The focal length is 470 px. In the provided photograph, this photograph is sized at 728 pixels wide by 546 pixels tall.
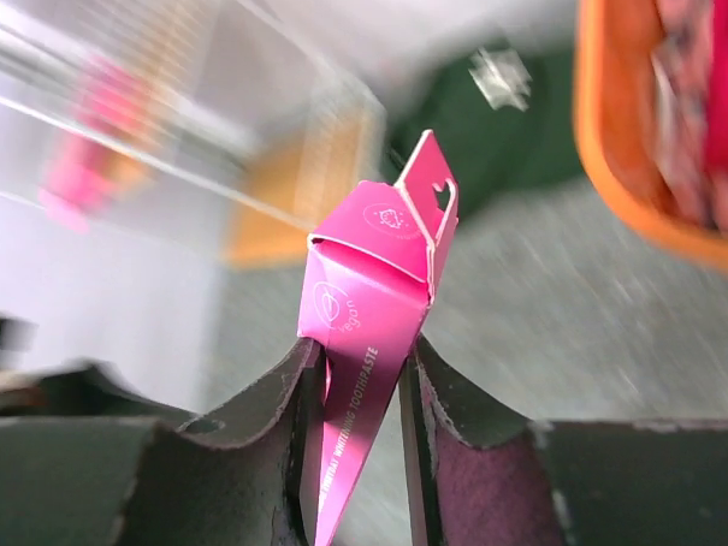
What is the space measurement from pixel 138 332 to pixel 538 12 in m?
0.698

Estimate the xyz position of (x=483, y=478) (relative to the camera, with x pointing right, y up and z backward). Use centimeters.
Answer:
(1.2, -2.1, -4.7)

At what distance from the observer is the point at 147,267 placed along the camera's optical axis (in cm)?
76.3

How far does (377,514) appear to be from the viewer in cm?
45.0

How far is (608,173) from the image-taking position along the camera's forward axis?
0.659 ft

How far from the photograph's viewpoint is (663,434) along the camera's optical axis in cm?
3.3

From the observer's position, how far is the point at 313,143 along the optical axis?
26.50 inches

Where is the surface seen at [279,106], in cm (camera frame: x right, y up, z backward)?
(-12.7, 25.1, -70.5)

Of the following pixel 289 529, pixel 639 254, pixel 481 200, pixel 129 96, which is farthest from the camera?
pixel 129 96

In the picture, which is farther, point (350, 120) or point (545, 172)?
point (350, 120)

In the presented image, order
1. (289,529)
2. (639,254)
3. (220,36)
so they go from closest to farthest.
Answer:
(289,529) < (639,254) < (220,36)

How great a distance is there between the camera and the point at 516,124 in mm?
381

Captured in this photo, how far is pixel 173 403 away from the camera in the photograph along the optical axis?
764mm

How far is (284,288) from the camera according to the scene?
0.656 meters

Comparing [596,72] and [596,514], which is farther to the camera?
[596,72]

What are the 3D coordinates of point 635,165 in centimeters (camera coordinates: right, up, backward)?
(14.5, 5.7, -24.6)

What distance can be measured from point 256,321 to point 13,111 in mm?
451

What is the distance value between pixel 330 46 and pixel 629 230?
41.0cm

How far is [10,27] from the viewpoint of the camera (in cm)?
60.4

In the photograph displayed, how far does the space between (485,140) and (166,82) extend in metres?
0.292

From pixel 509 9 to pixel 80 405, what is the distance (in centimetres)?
53.9

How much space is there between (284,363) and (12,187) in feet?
2.396

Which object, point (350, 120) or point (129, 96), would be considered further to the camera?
point (350, 120)
